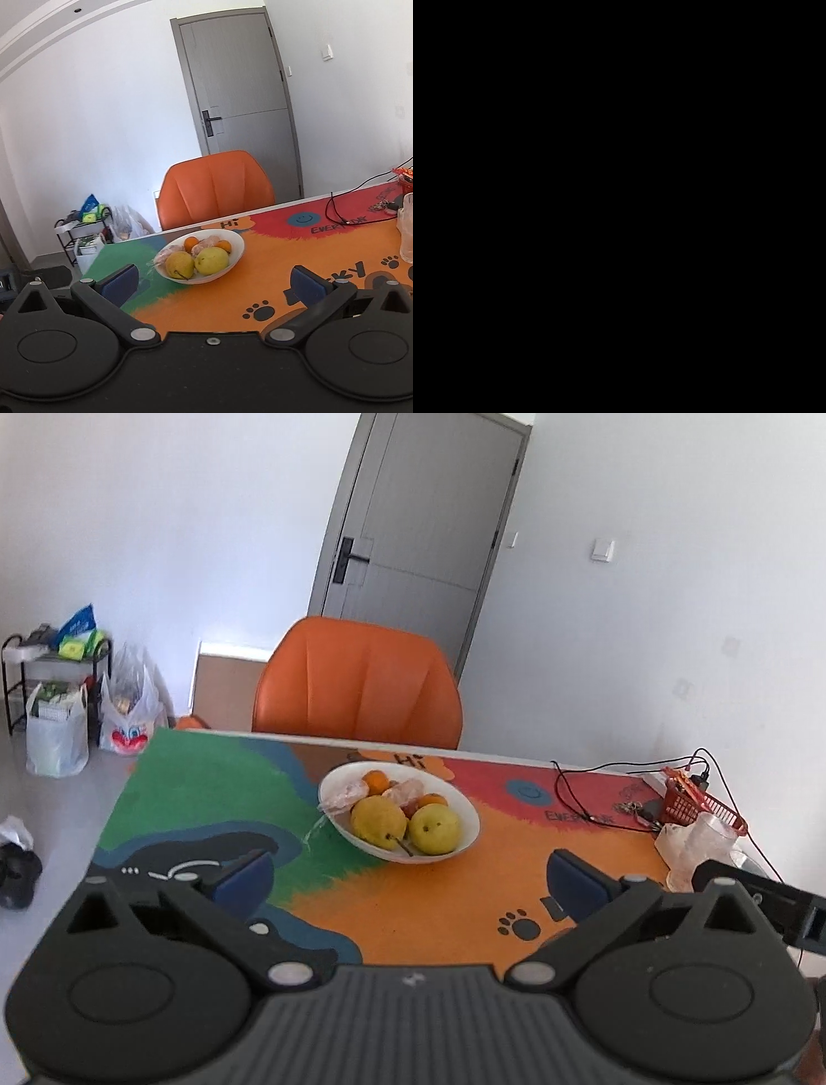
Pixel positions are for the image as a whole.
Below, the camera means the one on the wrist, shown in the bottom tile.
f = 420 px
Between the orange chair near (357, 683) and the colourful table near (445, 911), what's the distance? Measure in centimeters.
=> 65.0cm
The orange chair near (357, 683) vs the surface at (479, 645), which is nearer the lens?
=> The orange chair near (357, 683)
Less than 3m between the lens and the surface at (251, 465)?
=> Yes
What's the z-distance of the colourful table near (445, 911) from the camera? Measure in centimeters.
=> 40.9cm
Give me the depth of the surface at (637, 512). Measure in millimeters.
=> 1114mm
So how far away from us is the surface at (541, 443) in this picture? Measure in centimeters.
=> 163.6cm
